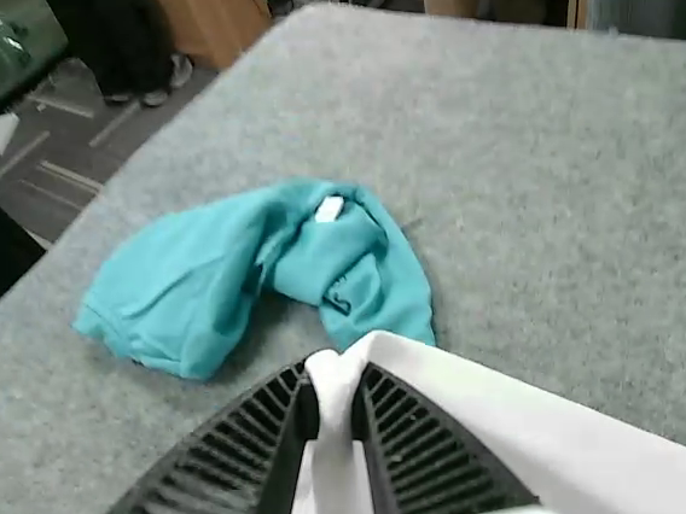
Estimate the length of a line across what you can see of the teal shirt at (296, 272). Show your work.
Actual size ≈ 21.4 cm
Opposite edges: (81, 306), (413, 255)
Size in the image = √((413 − 81)² + (306 − 255)²) = 336 px
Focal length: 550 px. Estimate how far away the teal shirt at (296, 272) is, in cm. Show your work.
Distance from the camera = focal length × actual size ÷ size in the image = 550 × 21.4 ÷ 336 = 35.0 cm
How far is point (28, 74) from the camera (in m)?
2.062
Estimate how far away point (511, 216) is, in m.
0.346
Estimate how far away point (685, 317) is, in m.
0.284
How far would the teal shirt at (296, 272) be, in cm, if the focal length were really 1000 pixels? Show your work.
Distance from the camera = focal length × actual size ÷ size in the image = 1000 × 21.4 ÷ 336 = 63.7 cm
